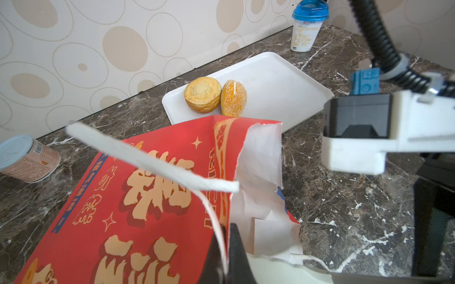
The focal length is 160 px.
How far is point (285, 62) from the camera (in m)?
0.482
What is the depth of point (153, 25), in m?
0.427
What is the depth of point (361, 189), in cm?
27.9
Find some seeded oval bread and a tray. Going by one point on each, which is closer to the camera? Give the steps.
Seeded oval bread: pixel (234, 98), depth ≈ 34.7 cm
Tray: pixel (278, 93), depth ≈ 42.2 cm
Comparison: 34.7 < 42.2
Closer to the camera: seeded oval bread
